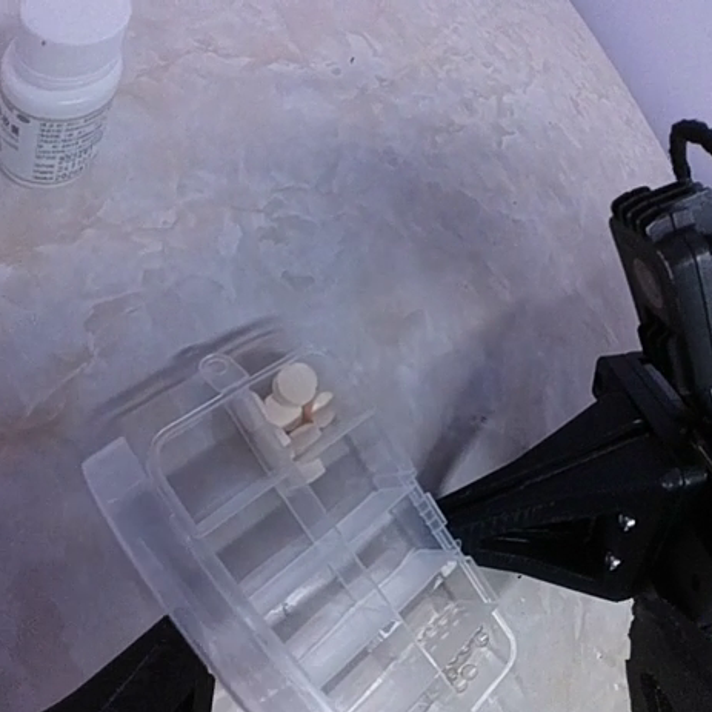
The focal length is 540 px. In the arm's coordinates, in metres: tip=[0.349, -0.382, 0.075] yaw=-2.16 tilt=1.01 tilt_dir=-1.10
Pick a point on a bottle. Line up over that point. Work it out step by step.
Bottle: at (62, 62)
Spot straight below the gripper: (276, 616)
Gap right in the picture ≈ -0.091 m
Gap up in the picture ≈ 0.112 m
Picture right, in the arm's axes = (cos(yaw), sin(yaw)) = (cos(-2.16), sin(-2.16)) = (-0.556, -0.831)
Picture up, in the arm's axes = (-sin(yaw), cos(yaw)) = (0.831, -0.556)
Move = gap right · picture right + gap up · picture up = -0.091 · (-0.556, -0.831) + 0.112 · (0.831, -0.556) = (0.144, 0.013) m
Target = tip + move = (0.349, -0.382) + (0.144, 0.013) = (0.493, -0.369) m
Length of the move = √(0.144² + 0.013²) = 0.145 m
Lined up to begin with (within 0.02 m)? 0.145 ≥ 0.02, so no
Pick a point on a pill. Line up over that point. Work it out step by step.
Pill: at (294, 385)
Spot straight below the gripper: (276, 616)
Gap right in the picture ≈ -0.001 m
Gap up in the picture ≈ 0.068 m
Picture right, in the arm's axes = (cos(yaw), sin(yaw)) = (cos(-2.16), sin(-2.16)) = (-0.556, -0.831)
Picture up, in the arm's axes = (-sin(yaw), cos(yaw)) = (0.831, -0.556)
Move = gap right · picture right + gap up · picture up = -0.001 · (-0.556, -0.831) + 0.068 · (0.831, -0.556) = (0.057, -0.037) m
Target = tip + move = (0.349, -0.382) + (0.057, -0.037) = (0.406, -0.419) m
Length of the move = √(0.057² + (-0.037)²) = 0.068 m
Lined up to begin with (within 0.02 m)? 0.068 ≥ 0.02, so no
